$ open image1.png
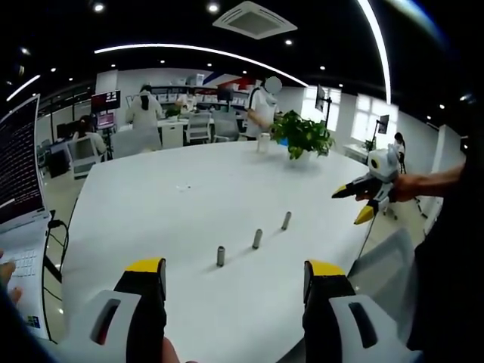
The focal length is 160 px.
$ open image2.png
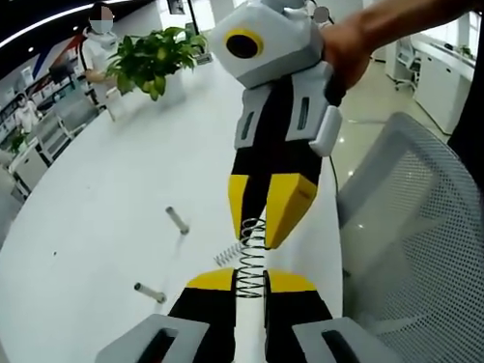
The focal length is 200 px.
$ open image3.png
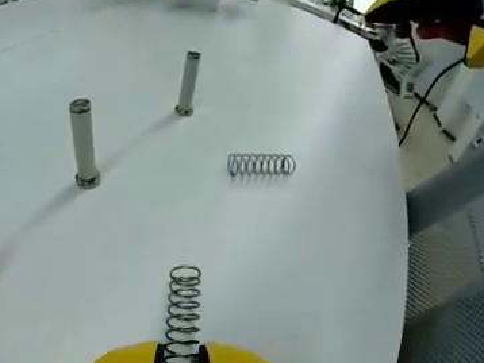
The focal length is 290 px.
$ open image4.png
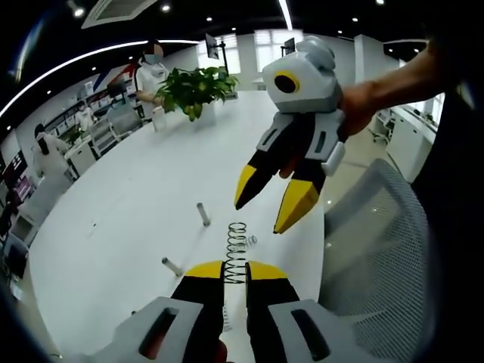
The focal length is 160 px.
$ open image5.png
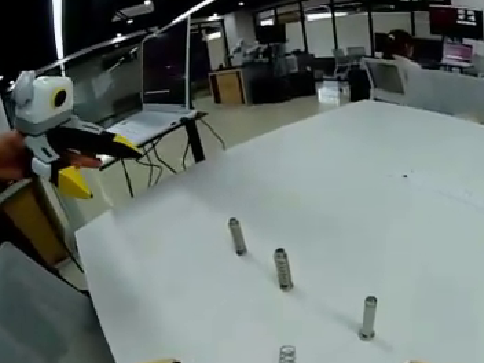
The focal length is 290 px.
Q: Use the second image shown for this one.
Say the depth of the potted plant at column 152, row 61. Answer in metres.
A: 0.5
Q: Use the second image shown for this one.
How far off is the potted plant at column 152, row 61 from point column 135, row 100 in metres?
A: 0.5
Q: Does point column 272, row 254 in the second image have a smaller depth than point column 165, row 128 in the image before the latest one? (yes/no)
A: yes
